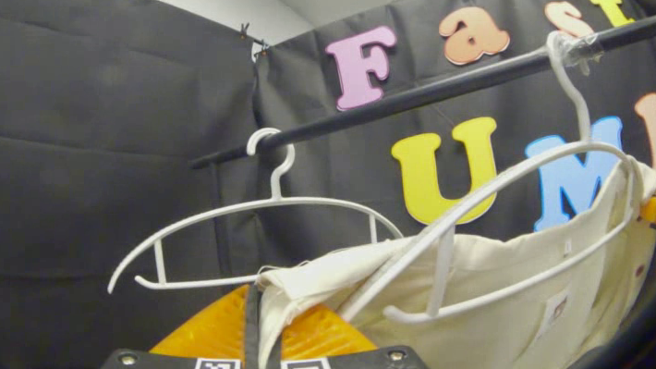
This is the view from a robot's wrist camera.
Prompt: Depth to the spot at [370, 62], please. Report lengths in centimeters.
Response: Roughly 105.7 cm.

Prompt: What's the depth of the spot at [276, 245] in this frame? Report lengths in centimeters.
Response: Roughly 106.0 cm.

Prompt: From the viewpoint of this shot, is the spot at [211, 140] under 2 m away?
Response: yes

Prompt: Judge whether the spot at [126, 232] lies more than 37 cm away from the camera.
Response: yes

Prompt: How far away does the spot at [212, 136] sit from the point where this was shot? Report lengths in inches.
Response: About 40.5 in from the camera.

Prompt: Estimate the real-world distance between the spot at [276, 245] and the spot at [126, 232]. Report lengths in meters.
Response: About 0.533 m apart.

